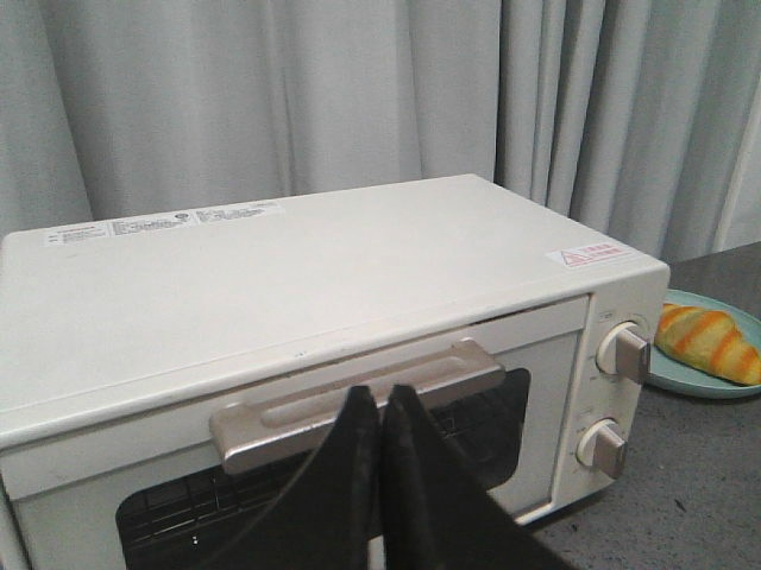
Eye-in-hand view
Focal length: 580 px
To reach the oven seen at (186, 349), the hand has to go left.
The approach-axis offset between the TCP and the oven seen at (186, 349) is 5.2 inches.
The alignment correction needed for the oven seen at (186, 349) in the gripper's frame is 3.3 inches to the left and 2.2 inches down.
